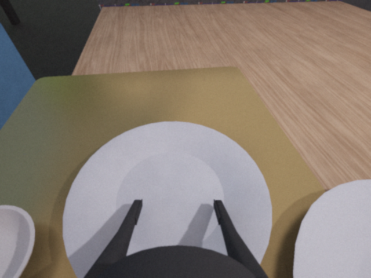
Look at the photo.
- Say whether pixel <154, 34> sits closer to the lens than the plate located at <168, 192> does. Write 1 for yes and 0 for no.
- 0
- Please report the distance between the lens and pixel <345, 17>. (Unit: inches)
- 25.0 inches
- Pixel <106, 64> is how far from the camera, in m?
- 0.386 metres
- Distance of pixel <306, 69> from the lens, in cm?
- 38.7 centimetres
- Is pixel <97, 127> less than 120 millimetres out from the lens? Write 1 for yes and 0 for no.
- 0
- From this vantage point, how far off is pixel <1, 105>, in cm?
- 63.7 centimetres
